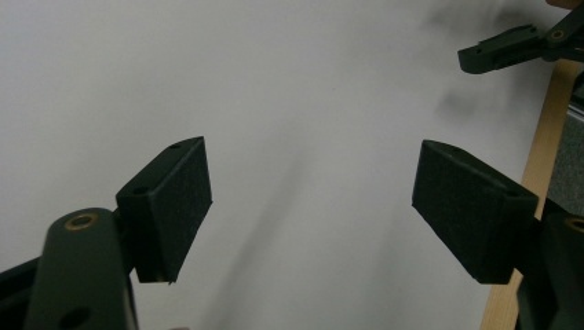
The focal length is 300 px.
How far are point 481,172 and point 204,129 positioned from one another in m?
0.154

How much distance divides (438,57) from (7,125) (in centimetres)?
29.9

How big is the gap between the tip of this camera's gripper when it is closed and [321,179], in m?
0.075

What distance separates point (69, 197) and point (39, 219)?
0.057 feet

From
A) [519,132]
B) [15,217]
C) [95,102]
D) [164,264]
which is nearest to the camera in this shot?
[164,264]

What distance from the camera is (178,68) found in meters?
0.204

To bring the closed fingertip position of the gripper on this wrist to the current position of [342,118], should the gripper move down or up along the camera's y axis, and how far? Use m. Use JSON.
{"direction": "up", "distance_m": 0.034}

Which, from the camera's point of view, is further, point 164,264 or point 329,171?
point 329,171

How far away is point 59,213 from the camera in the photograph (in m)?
0.163

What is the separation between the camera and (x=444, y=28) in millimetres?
251

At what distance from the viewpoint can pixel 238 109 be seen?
0.197m

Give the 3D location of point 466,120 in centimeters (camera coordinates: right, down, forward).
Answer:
(12.8, -3.3, 21.8)

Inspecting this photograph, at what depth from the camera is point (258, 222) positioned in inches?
6.75

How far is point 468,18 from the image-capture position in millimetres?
260

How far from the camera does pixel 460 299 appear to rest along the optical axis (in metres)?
0.173

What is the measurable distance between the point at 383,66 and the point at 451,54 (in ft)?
0.208

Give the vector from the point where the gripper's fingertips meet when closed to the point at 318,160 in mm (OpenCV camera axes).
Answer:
(7, -5, 79)

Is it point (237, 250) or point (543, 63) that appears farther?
point (543, 63)

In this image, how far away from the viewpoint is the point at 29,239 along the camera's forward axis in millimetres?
157

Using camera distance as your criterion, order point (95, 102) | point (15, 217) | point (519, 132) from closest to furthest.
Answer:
point (15, 217)
point (95, 102)
point (519, 132)

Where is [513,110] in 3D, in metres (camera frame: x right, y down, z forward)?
(0.169, -0.042, 0.227)

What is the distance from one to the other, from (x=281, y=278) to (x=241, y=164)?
2.76 inches

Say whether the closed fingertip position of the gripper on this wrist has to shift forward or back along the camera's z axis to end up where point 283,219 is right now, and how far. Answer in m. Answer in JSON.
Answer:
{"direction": "forward", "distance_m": 0.062}

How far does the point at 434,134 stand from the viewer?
21.0cm

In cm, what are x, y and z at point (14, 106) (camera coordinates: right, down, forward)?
(-16.9, -3.6, 18.1)

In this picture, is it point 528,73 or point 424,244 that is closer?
point 424,244

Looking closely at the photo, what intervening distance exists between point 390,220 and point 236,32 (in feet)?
0.561
